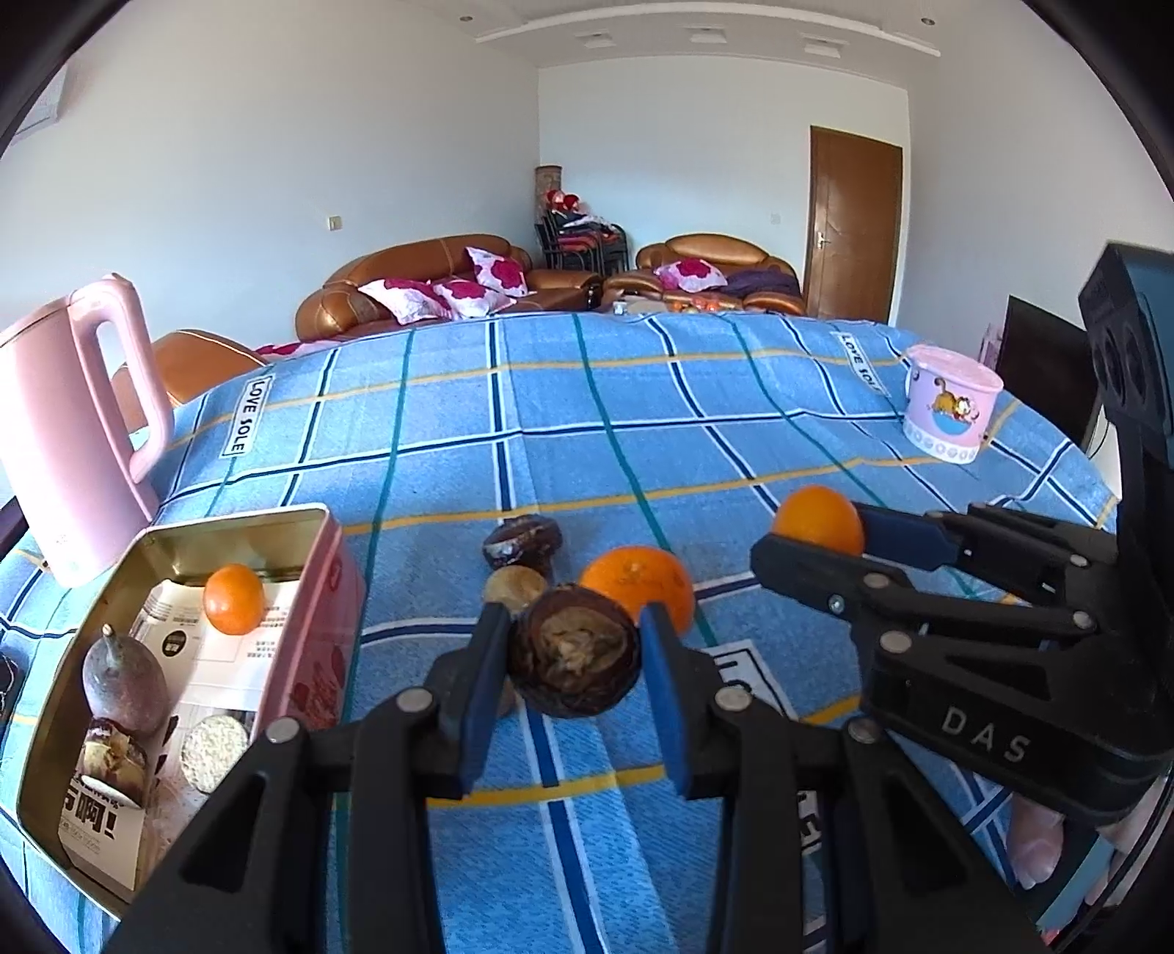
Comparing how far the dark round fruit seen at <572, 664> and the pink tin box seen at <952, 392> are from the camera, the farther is the pink tin box.
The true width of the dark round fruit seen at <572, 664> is 3.4 cm.
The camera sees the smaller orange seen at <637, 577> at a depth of 16.6 cm.
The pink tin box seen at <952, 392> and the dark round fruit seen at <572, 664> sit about 38.4 cm from each other.
